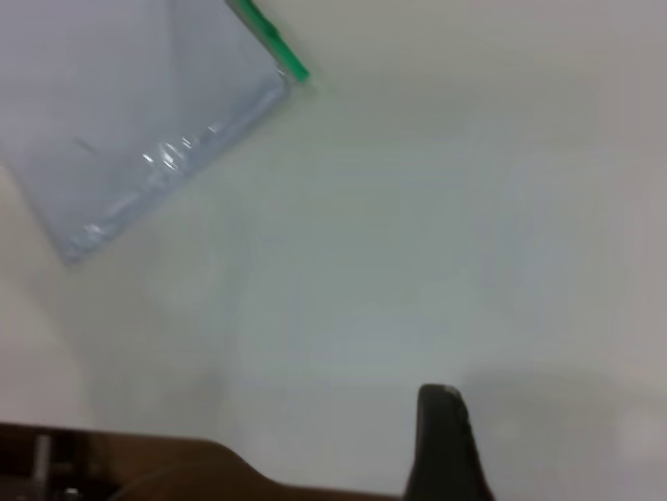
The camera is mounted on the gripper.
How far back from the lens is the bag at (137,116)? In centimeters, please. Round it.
49 centimeters.
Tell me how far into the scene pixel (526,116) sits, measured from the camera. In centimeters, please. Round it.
45 centimeters.
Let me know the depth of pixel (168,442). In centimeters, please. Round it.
45 centimeters.
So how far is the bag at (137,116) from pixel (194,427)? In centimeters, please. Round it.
24 centimeters.
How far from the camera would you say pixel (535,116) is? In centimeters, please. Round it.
45 centimeters.
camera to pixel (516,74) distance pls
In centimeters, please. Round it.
46 centimeters.
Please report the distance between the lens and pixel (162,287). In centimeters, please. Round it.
47 centimeters.
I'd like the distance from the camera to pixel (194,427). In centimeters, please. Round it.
45 centimeters.
